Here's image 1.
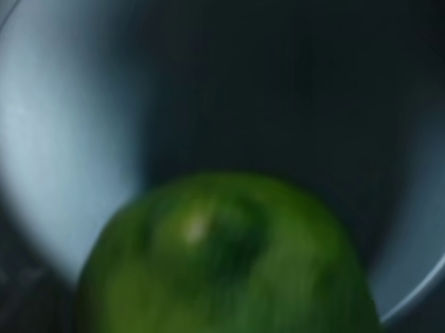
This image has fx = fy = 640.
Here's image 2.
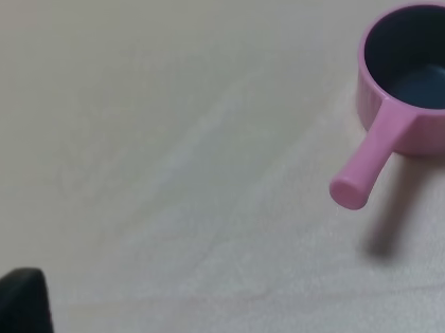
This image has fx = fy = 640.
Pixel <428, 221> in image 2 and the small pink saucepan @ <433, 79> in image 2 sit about 10.6cm from each other.
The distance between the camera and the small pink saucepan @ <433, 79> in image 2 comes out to 43.2cm.
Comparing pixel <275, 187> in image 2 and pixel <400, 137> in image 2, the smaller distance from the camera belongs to pixel <400, 137> in image 2.
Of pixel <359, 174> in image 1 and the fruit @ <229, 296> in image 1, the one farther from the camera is pixel <359, 174> in image 1.
